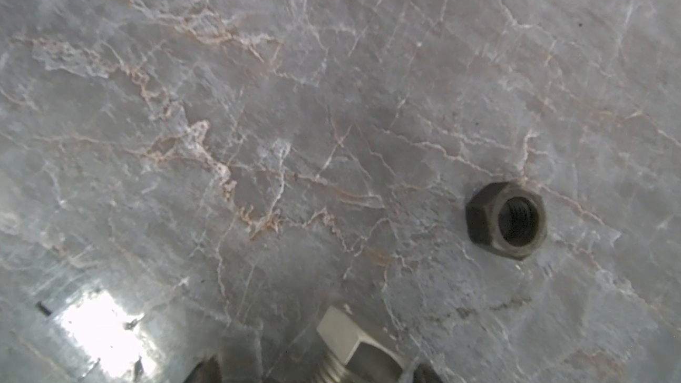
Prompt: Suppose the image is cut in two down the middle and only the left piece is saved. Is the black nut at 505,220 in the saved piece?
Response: no

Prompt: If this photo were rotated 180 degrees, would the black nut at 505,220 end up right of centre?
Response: no

